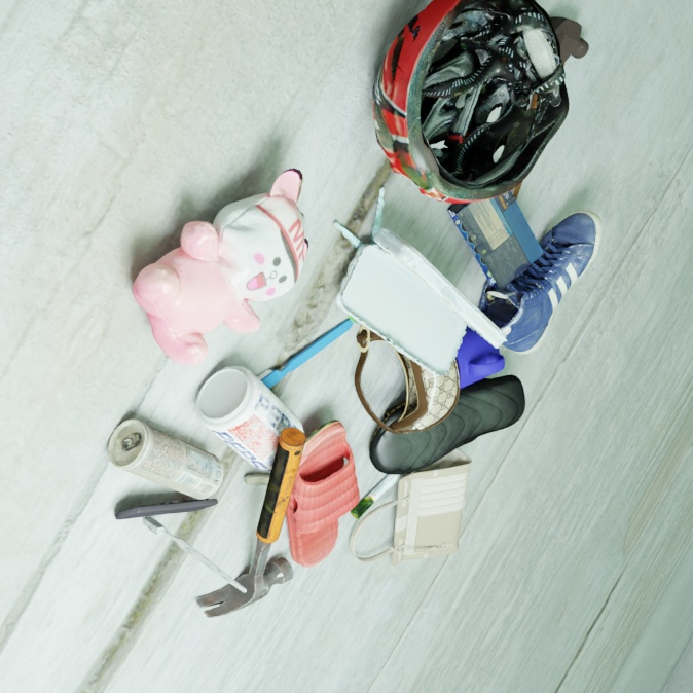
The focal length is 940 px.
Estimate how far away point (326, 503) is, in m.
1.190
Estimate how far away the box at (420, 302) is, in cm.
115.3
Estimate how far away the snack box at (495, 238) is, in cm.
127.2
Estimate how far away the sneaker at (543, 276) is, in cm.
136.0
